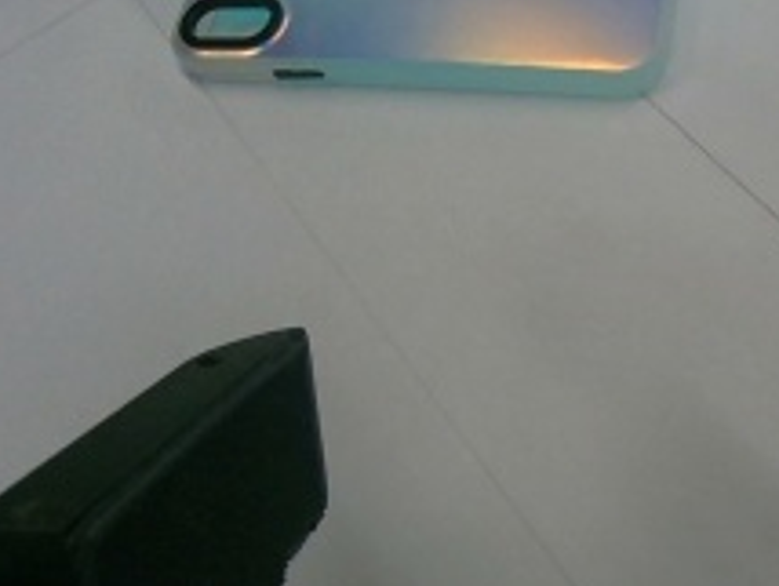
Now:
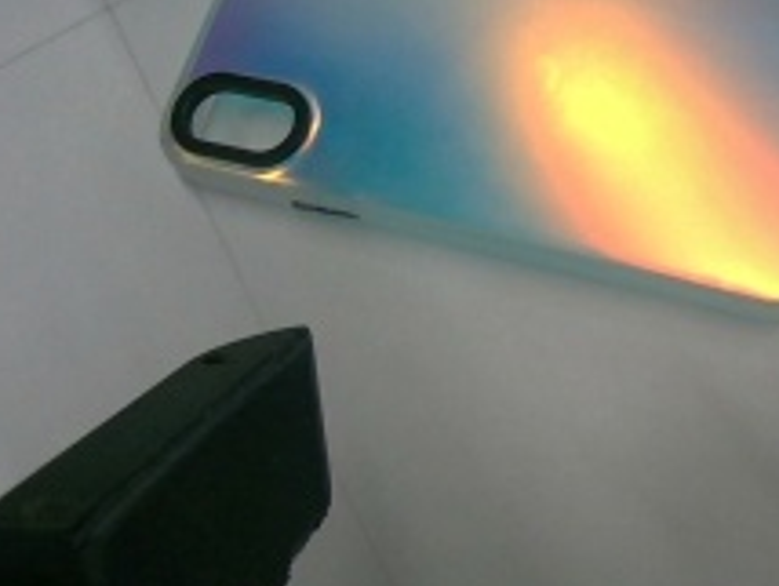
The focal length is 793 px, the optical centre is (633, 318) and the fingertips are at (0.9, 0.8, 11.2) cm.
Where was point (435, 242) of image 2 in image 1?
[383, 86]
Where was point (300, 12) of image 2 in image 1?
out of view
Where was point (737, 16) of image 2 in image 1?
out of view
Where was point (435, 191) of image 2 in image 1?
[376, 43]
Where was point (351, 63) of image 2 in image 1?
out of view
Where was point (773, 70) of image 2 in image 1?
out of view
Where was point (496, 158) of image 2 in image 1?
[418, 15]
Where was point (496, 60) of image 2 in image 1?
out of view
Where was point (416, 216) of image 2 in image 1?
[366, 61]
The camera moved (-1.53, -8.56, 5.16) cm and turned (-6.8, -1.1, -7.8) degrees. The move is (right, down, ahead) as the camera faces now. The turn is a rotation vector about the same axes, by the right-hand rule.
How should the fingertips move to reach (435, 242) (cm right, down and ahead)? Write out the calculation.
Same point in image 1: (383, 86)
Lens distortion: small
Without the rotation = (383, 86) rotated by (6.8, 1.1, 7.8) degrees = (430, -51)
Disparity in y = -51 - 242 = -293 px
Pixels from centre = -51 - 318 = -369 px
Depth = (focal length * move down - pixels from centre * move ahead) / disparity = (793 * (-8.56) - (-369) * 5.16) / (-293) = (-6788.08 - (-1904.04)) / (-293) = -4884.04 / (-293) = 16.7 cm
Right of the camera = (x - centre x) * depth / focal length = (435 - 633) * 16.7 / 793 = -4.2 cm
Down from the camera = (y - centre y) * depth / focal length = (242 - 318) * 16.7 / 793 = -1.6 cm
Offset = (right, down, depth) - fingertips = (-4.2, -1.6, 16.7) - (0.9, 0.8, 11.2) = (-5.1, -2.4, 5.5) cm
Between the fingers? no
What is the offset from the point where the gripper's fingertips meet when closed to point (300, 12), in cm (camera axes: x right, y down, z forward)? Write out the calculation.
Same point in image 1: out of view, so can't triangulate
Estimated depth ~ 17.2 cm
Right of the camera = (x - centre x) * depth / focal length = (300 - 633) * 17.2 / 793 = -7.2 cm
Down from the camera = (y - centre y) * depth / focal length = (12 - 318) * 17.2 / 793 = -6.6 cm
Offset = (right, down, depth) - fingertips = (-7.2, -6.6, 17.2) - (0.9, 0.8, 11.2) = (-8.1, -7.4, 6.0) cm
Between the fingers? no
